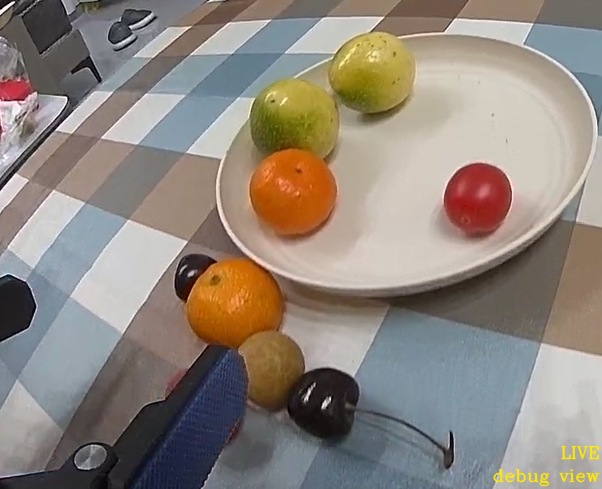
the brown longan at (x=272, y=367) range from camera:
18.2 centimeters
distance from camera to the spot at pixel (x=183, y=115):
39.0 centimeters
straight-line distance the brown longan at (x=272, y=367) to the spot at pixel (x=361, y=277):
6.1 centimeters
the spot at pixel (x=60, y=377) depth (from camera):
25.5 centimeters
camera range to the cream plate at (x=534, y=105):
24.8 centimeters
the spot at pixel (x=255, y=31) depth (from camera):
46.0 centimeters
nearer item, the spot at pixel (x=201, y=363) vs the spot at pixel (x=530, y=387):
the spot at pixel (x=201, y=363)
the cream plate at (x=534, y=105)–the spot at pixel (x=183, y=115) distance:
26.8 centimeters
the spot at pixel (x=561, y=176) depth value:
20.7 centimeters
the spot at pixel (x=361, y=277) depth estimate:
21.8 centimeters
